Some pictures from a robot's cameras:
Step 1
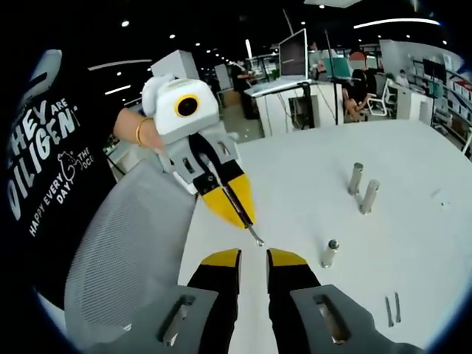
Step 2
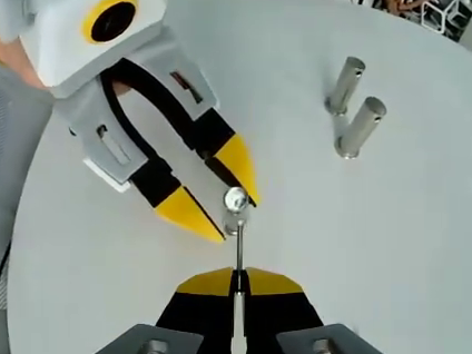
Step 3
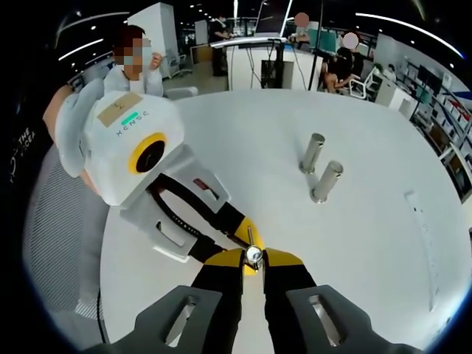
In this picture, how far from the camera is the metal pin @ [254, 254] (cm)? 11.0 centimeters
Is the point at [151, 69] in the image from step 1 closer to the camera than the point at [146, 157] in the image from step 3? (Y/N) N
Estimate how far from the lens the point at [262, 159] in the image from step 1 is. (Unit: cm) 44.9 centimeters
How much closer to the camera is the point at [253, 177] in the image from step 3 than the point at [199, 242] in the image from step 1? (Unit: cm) 3.9 centimeters
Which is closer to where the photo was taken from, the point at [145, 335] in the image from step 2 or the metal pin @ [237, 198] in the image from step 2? The point at [145, 335] in the image from step 2
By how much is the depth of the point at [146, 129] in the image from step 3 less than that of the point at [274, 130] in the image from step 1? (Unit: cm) 190.4 centimeters
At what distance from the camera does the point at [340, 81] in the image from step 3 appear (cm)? 147.6 centimeters
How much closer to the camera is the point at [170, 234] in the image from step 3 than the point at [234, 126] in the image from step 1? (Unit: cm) 316.5 centimeters
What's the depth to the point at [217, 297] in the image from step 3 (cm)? 5.2 centimeters
